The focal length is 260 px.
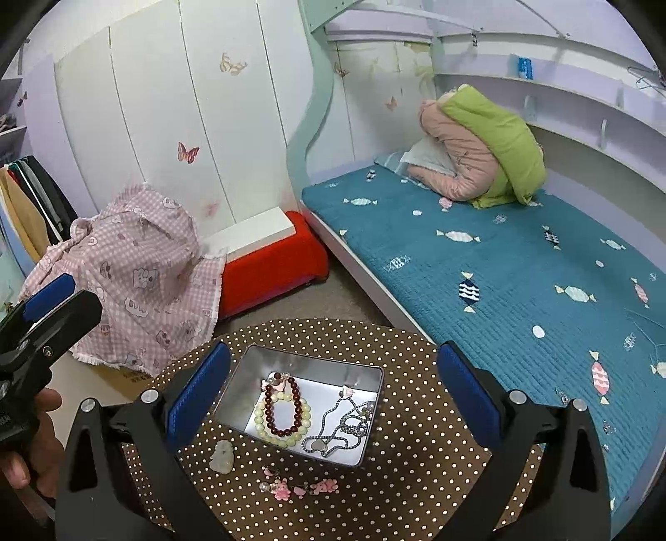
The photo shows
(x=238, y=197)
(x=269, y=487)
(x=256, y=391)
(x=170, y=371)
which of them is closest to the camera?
(x=269, y=487)

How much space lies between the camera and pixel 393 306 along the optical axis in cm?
78.2

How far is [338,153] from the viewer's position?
141.3 centimetres

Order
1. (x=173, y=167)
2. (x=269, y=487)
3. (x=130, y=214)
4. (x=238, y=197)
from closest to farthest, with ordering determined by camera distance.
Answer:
(x=269, y=487) < (x=130, y=214) < (x=173, y=167) < (x=238, y=197)

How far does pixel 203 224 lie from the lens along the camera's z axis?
1319 mm

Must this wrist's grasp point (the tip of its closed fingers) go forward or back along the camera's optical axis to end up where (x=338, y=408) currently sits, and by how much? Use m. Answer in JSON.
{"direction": "forward", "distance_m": 0.123}

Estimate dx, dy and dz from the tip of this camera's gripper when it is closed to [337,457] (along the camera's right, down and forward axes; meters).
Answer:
(0.003, 0.149, 0.077)

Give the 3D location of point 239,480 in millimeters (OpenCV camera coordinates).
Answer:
(-101, 226, 195)

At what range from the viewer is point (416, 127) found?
1.49m

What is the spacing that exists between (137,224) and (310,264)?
2.843 feet

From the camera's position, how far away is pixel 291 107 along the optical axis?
45.60 inches

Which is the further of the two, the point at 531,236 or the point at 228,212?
the point at 228,212

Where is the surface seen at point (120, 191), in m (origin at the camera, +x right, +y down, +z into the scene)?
(-1.137, -0.428, 0.975)

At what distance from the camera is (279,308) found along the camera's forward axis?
136.2 centimetres

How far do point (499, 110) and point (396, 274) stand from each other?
3.151ft

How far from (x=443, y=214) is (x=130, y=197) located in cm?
141.3

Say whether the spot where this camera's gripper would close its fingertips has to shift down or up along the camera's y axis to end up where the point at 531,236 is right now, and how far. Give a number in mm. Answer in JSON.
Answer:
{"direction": "up", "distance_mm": 177}

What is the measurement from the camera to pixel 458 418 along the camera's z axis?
21.3 cm

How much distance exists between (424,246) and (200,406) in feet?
2.94

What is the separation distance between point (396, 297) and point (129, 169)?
1.40m

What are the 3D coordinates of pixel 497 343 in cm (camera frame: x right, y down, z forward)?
(41.6, 18.2, 53.6)

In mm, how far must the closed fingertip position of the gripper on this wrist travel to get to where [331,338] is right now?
205

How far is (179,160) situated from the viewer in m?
1.07

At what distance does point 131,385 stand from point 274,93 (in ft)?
5.10

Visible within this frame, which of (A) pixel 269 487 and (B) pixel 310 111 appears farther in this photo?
(B) pixel 310 111

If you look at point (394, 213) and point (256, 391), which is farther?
point (394, 213)

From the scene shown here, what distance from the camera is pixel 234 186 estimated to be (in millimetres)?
1282
